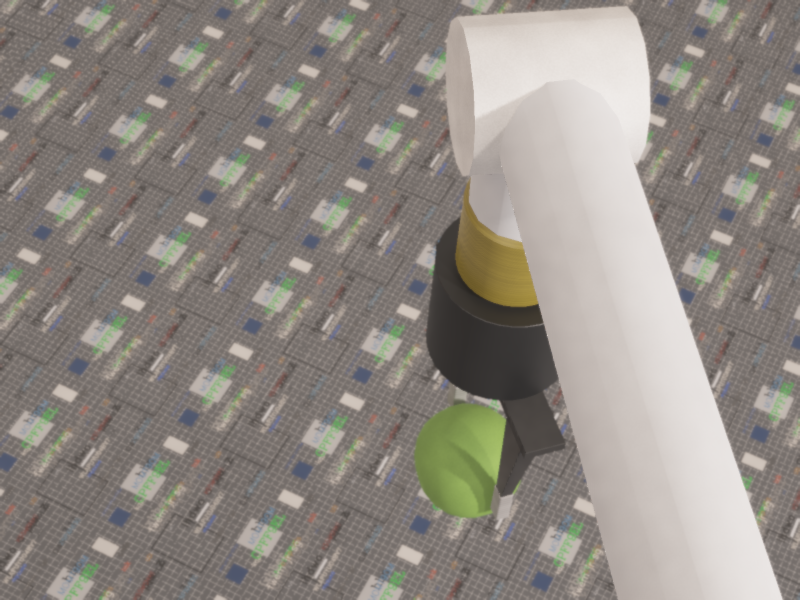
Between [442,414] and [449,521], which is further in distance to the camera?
[449,521]

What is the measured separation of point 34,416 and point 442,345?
1.286m

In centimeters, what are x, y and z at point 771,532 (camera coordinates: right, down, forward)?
(43.0, 26.9, 200.3)

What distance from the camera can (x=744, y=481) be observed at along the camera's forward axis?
204.3cm

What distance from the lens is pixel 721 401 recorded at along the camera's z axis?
6.921 feet

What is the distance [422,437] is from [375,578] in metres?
1.010

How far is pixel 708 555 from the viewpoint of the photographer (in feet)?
1.795

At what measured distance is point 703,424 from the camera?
586 millimetres

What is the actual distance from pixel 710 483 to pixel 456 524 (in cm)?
143.4

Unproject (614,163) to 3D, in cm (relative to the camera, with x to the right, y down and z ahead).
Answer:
(8.3, -5.3, 66.8)

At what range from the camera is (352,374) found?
210.3 cm

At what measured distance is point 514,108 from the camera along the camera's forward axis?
0.695 m

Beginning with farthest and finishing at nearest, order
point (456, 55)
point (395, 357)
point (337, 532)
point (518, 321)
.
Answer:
point (395, 357) > point (337, 532) > point (518, 321) > point (456, 55)

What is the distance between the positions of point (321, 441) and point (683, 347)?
1.454 m

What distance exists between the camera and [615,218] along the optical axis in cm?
64.5

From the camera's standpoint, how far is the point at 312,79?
2.397 m

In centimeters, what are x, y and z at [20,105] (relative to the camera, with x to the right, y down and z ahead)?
(-51.2, -26.3, 233.7)

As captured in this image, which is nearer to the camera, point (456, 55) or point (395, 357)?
point (456, 55)

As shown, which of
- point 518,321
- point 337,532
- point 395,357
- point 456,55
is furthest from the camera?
point 395,357

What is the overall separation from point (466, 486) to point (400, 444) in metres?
1.111

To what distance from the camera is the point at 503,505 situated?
933 mm

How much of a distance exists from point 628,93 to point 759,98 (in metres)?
1.782

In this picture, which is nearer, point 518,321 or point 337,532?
point 518,321
